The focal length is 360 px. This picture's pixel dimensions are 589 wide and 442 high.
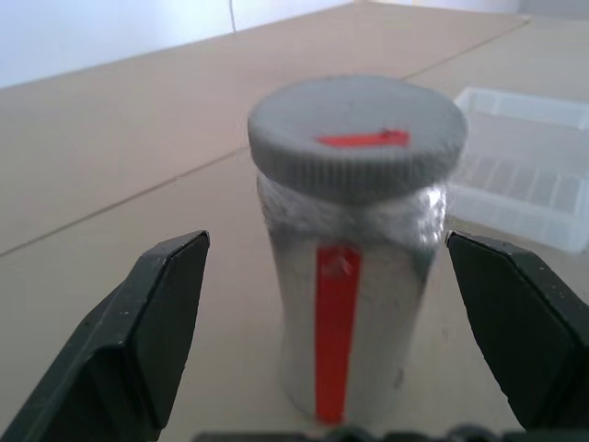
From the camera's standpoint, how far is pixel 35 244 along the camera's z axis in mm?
219

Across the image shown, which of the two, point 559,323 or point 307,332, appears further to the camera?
point 307,332

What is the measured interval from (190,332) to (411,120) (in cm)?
6.8

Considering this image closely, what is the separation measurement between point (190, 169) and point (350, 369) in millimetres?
212

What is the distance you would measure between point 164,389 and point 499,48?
0.571 m

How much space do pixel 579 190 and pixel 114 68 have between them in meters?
0.558

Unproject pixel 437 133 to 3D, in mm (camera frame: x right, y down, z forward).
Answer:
(27, -17, 68)

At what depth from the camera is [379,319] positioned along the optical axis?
0.311ft

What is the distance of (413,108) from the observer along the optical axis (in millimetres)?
77

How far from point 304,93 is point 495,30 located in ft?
1.985

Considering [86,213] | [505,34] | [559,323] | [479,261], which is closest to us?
[559,323]

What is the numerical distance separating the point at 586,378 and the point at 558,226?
0.158 meters

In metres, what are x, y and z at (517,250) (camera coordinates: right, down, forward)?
(0.049, 0.006, 0.078)

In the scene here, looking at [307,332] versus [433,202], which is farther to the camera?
[307,332]

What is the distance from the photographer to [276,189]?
0.248 ft

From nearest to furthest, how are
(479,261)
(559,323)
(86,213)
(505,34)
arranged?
(559,323), (479,261), (86,213), (505,34)

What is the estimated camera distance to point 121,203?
24.9 centimetres

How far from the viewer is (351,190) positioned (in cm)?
6.6

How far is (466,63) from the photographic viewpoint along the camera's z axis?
0.437 metres

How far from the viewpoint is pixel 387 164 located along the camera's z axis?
0.063m

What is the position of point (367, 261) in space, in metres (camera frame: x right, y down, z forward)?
(0.016, 0.009, 0.079)

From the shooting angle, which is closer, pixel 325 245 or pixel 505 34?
pixel 325 245

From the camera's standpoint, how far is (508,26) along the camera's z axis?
56.0 cm
